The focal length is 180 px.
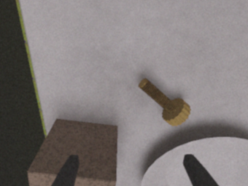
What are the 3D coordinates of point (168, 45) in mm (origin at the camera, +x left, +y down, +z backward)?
(-42, -45, -171)

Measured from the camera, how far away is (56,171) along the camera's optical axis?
14.8cm

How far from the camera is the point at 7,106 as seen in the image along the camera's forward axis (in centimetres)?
68.7

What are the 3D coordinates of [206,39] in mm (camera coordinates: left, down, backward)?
(-76, -51, -169)

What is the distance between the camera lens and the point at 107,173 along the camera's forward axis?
15.5 cm

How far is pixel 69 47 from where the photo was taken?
0.170 metres

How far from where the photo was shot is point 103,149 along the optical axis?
6.98 inches

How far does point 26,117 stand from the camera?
836 millimetres

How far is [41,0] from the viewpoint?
0.150m

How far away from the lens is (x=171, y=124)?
18.5 cm
